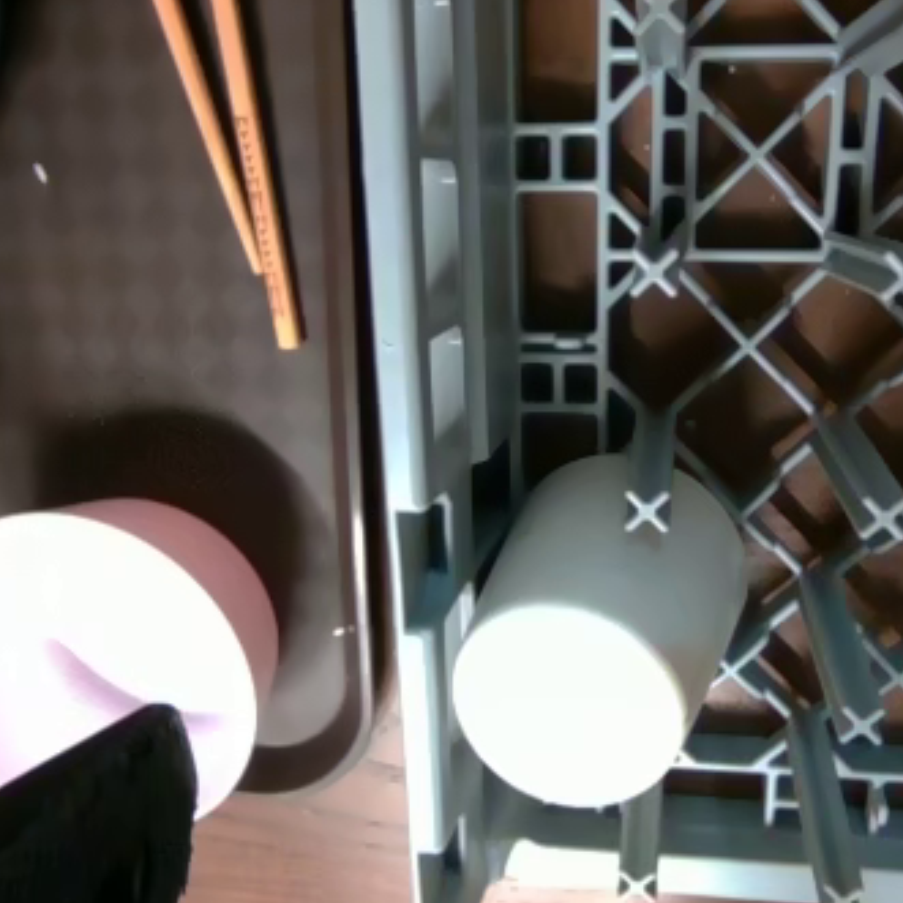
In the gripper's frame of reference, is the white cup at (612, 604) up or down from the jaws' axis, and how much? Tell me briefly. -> Move the gripper 48 mm down.
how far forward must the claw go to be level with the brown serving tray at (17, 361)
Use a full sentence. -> In the gripper's forward direction, the gap from the tips to the brown serving tray at (17, 361) measures 222 mm.
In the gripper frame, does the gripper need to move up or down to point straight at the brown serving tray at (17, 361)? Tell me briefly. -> Go down.
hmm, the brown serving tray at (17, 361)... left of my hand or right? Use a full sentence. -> The brown serving tray at (17, 361) lies to the gripper's left.
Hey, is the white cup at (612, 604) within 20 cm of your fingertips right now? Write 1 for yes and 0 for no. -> 1
